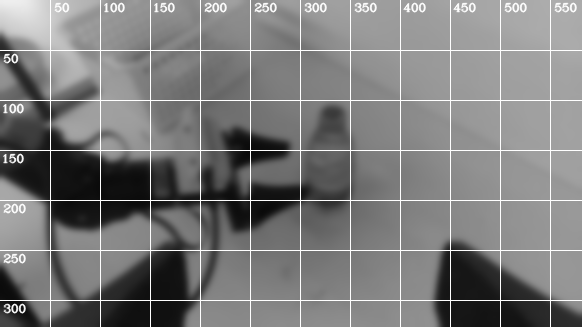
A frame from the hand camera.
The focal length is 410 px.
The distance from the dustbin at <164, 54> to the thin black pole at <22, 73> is 231 millimeters.
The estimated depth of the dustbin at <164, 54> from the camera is 582 millimeters.
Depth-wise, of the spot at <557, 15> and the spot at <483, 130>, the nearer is the spot at <557, 15>.
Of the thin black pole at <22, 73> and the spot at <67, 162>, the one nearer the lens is the spot at <67, 162>.
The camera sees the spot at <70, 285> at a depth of 498 millimeters.
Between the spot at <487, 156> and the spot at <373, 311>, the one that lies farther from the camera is the spot at <487, 156>.
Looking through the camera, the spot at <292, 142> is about 648 millimeters away.
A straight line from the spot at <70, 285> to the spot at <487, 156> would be 598 millimeters long.
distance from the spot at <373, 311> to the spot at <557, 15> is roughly 400 millimeters
